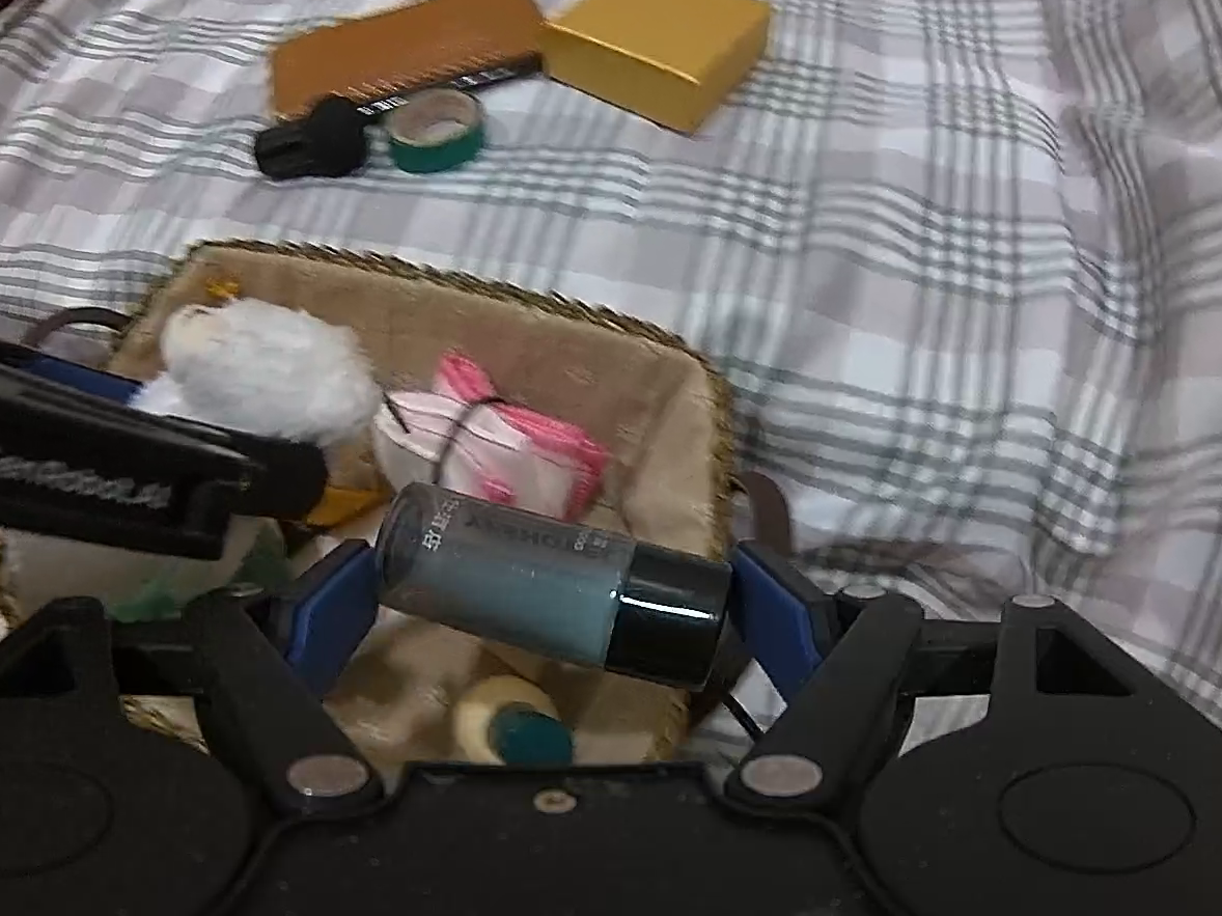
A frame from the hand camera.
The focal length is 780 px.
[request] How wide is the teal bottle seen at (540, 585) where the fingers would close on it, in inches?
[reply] Around 0.9 inches
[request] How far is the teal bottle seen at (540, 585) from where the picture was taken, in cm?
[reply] Around 12.7 centimeters
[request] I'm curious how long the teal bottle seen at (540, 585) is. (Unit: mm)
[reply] Around 62 millimeters
